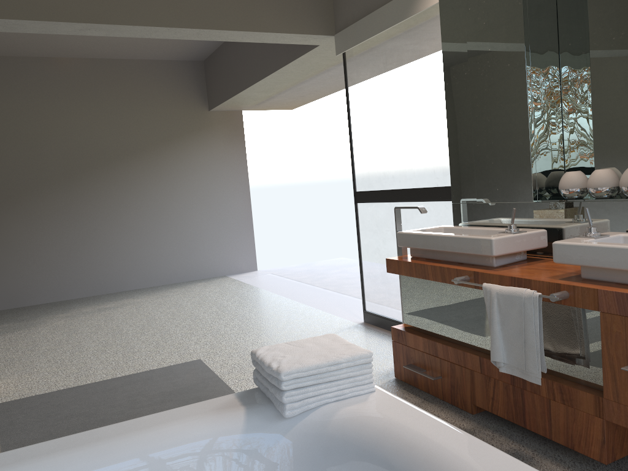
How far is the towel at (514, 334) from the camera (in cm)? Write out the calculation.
Edges: (511, 286), (517, 376)
Physical size ≈ 36.8 cm
Apparent size = sqrt((517 - 511)^2 + (376 - 286)^2) = 90 px
Focal length ≈ 540 px
Depth = focal length * physical size / apparent size = 540 * 36.8 / 90 = 220.8 cm
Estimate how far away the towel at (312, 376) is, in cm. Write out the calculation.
Edges: (253, 380), (372, 356)
Physical size ≈ 39.5 cm
Apparent size = sqrt((372 - 253)^2 + (380 - 356)^2) = 121 px
Depth = focal length * physical size / apparent size = 540 * 39.5 / 121 = 176.3 cm
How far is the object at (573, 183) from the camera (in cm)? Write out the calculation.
Edges: (558, 185), (587, 185)
Physical size ≈ 13.7 cm
Apparent size = 587 - 558 = 29 px
Depth = focal length * physical size / apparent size = 540 * 13.7 / 29 = 255.1 cm
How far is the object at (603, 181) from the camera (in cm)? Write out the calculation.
Edges: (587, 183), (619, 183)
Physical size ≈ 14.6 cm
Apparent size = 619 - 587 = 32 px
Depth = focal length * physical size / apparent size = 540 * 14.6 / 32 = 246.4 cm
